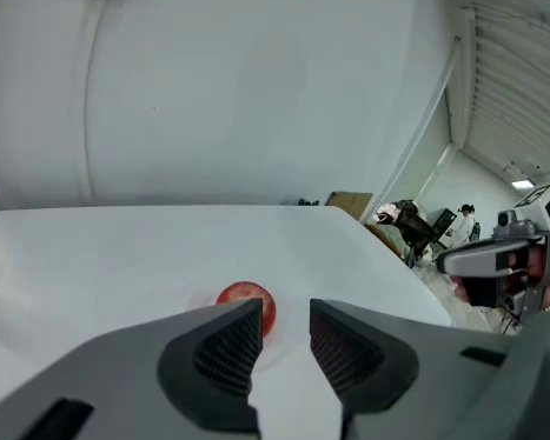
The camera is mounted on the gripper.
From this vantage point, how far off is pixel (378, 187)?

About 1333 mm.

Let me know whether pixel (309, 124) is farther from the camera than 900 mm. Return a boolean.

False

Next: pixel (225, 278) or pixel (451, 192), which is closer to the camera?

Pixel (225, 278).

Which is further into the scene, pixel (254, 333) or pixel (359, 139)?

Pixel (359, 139).

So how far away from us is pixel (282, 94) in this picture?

About 455 mm.

